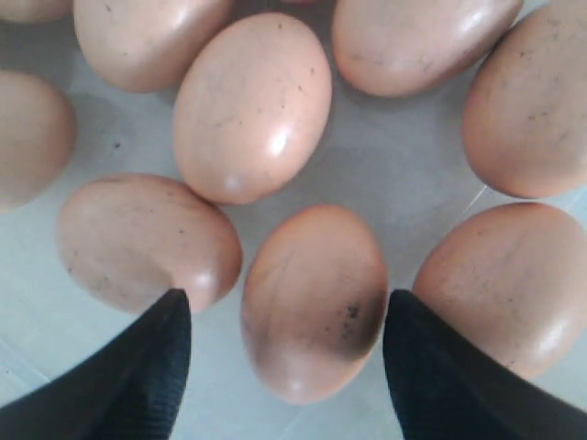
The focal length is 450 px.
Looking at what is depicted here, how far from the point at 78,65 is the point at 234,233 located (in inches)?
3.66

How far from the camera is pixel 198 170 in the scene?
0.402 ft

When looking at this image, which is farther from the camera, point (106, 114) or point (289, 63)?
point (106, 114)

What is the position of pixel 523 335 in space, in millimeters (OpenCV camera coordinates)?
(55, 32, 108)

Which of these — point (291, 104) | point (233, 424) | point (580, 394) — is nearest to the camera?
point (291, 104)

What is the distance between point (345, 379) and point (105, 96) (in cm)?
13.1

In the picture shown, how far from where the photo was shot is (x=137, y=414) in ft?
0.264

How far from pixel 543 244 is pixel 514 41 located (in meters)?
0.050

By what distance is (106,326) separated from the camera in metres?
0.180

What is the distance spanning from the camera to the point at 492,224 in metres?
0.118

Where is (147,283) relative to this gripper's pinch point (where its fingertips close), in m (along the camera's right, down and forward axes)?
(-0.040, -0.009, 0.006)

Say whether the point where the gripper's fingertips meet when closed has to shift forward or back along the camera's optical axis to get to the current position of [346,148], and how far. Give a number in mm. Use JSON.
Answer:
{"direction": "forward", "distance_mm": 40}

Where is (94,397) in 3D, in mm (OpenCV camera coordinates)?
(-30, 30, 70)

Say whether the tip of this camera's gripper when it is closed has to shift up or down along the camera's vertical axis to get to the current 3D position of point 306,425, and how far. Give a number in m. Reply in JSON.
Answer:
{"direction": "down", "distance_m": 0.052}

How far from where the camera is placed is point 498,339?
4.34 inches

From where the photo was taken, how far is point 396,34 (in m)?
0.110

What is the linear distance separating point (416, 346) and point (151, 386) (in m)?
0.054

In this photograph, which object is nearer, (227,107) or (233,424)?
(227,107)

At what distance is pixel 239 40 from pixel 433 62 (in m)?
0.050

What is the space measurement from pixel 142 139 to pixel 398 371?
121 mm

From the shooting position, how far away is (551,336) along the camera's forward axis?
10.7 centimetres

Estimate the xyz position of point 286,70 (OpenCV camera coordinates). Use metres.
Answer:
(-0.001, -0.033, 0.116)

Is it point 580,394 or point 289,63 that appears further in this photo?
point 580,394

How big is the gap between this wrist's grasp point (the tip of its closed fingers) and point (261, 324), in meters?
0.008

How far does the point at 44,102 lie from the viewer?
13.7 centimetres

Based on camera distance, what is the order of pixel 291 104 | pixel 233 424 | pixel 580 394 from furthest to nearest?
pixel 233 424 → pixel 580 394 → pixel 291 104

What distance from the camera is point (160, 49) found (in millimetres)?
124
